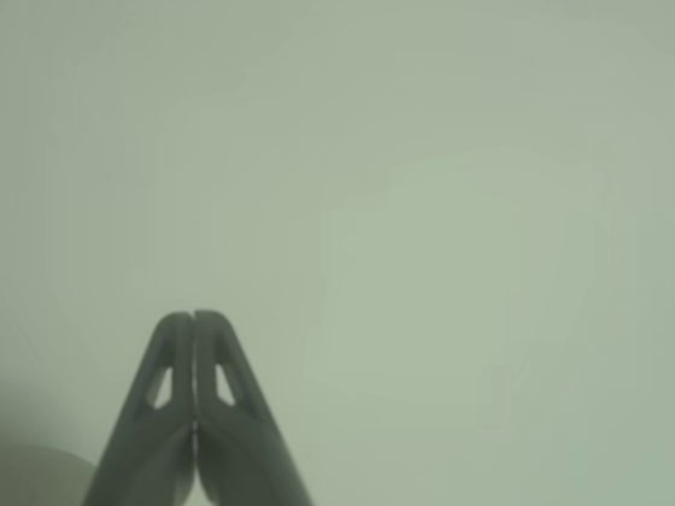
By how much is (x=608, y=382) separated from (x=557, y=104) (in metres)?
0.434

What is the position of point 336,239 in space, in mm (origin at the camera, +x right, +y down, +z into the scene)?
(-1, -18, 789)

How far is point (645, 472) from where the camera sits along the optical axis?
1017 millimetres

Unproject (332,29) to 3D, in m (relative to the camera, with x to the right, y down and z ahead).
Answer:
(-0.007, -0.245, 0.671)

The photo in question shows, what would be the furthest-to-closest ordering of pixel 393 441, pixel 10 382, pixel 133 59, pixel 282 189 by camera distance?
1. pixel 393 441
2. pixel 10 382
3. pixel 282 189
4. pixel 133 59

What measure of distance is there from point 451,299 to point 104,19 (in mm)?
566

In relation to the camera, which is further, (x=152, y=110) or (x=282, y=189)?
(x=282, y=189)

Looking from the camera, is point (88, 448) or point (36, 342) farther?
point (88, 448)

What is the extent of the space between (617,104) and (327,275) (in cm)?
38.7

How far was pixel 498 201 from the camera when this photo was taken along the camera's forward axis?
2.601 feet

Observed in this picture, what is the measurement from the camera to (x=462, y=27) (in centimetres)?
69.0

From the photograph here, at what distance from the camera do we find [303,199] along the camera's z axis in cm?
75.7

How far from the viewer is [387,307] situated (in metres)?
0.846

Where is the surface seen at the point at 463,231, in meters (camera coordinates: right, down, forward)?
(0.157, -0.026, 0.806)

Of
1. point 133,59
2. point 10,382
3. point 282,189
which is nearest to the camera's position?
point 133,59

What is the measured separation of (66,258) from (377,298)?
43.0cm

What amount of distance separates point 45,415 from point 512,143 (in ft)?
2.555

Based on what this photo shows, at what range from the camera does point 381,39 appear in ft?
2.243

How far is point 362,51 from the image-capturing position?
2.252ft

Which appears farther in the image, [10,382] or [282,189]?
[10,382]

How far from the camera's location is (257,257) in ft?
2.578

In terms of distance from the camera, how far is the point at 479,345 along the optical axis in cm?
89.0

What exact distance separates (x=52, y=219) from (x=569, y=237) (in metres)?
0.667
